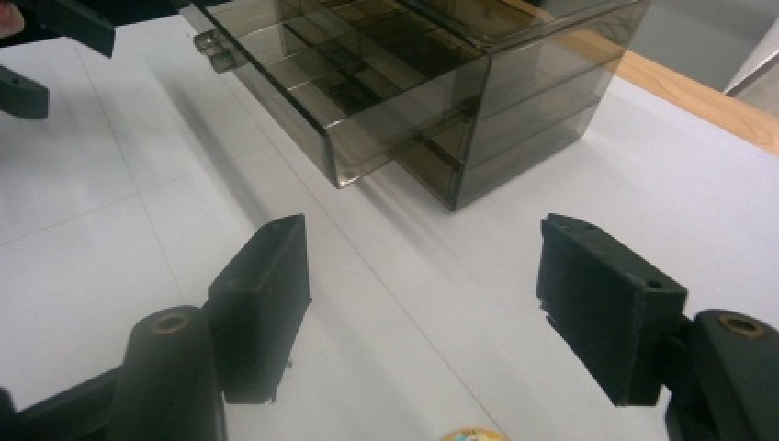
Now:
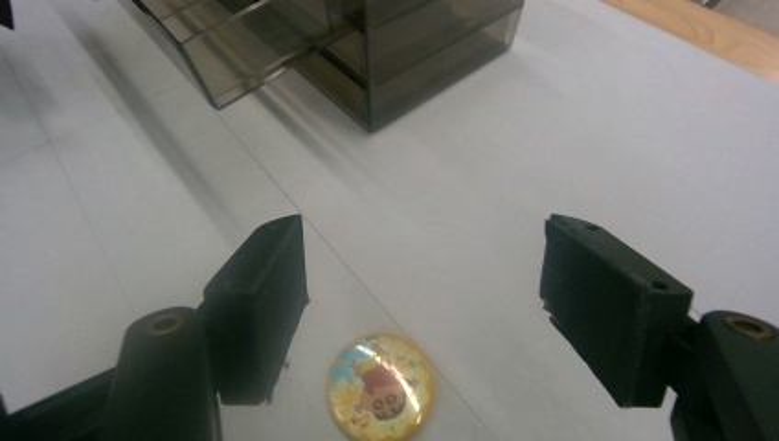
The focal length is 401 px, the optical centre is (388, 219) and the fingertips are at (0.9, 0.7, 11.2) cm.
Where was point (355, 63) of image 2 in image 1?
[455, 150]
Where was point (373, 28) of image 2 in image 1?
[481, 119]
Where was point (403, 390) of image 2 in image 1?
out of view
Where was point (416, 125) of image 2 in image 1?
[493, 206]
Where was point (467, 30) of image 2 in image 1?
[551, 122]
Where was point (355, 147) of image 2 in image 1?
[436, 224]
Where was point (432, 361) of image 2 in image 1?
out of view
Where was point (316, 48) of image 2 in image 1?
[424, 139]
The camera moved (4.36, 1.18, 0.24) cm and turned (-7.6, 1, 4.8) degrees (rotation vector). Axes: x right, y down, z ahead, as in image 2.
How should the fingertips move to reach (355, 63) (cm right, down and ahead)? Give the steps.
Match in image 1: (455, 150)
Lens distortion: small
Corrected for the turn = (455, 150) rotated by (7.6, -1, -4.8) degrees = (441, 89)
Disparity in x = 441 - 355 = 86 px
Pixels from centre = 441 - 388 = 53 px
Depth = (focal length * move right - pixels from centre * move ahead) / disparity = (401 * 4.36 - 53 * 0.24) / 86 = (1748.36 - 12.72) / 86 = 1735.64 / 86 = 20.2 cm
Right of the camera = (x - centre x) * depth / focal length = (355 - 388) * 20.2 / 401 = -1.7 cm
Down from the camera = (y - centre y) * depth / focal length = (63 - 219) * 20.2 / 401 = -7.9 cm
Offset = (right, down, depth) - fingertips = (-1.7, -7.9, 20.2) - (0.9, 0.7, 11.2) = (-2.6, -8.6, 9.0) cm
Would the fingertips close on that exact spot? no
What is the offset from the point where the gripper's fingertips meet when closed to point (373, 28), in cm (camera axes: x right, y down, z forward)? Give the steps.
Match in image 1: (481, 119)
Lens distortion: small
Corrected for the turn = (481, 119) rotated by (7.6, -1, -4.8) degrees = (466, 53)
Disparity in x = 466 - 373 = 93 px
Pixels from centre = 466 - 388 = 78 px
Depth = (focal length * move right - pixels from centre * move ahead) / disparity = (401 * 4.36 - 78 * 0.24) / 93 = (1748.36 - 18.72) / 93 = 1729.64 / 93 = 18.6 cm
Right of the camera = (x - centre x) * depth / focal length = (373 - 388) * 18.6 / 401 = -0.7 cm
Down from the camera = (y - centre y) * depth / focal length = (28 - 219) * 18.6 / 401 = -8.9 cm
Offset = (right, down, depth) - fingertips = (-0.7, -8.9, 18.6) - (0.9, 0.7, 11.2) = (-1.6, -9.6, 7.4) cm
Would the fingertips close on that exact spot? no
